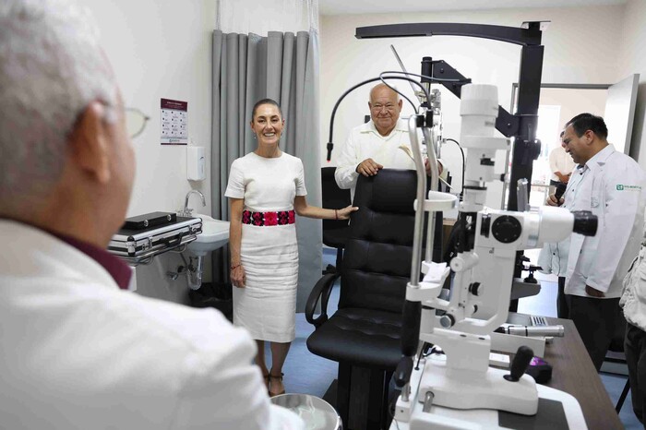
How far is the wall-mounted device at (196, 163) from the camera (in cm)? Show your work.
Endpoints: (195, 145), (195, 181)
Real span ≈ 22.4 cm
Apparent span = 181 - 145 = 36 px
Focal length ≈ 440 px
Depth = focal length * real span / apparent span = 440 * 22.4 / 36 = 273.8 cm
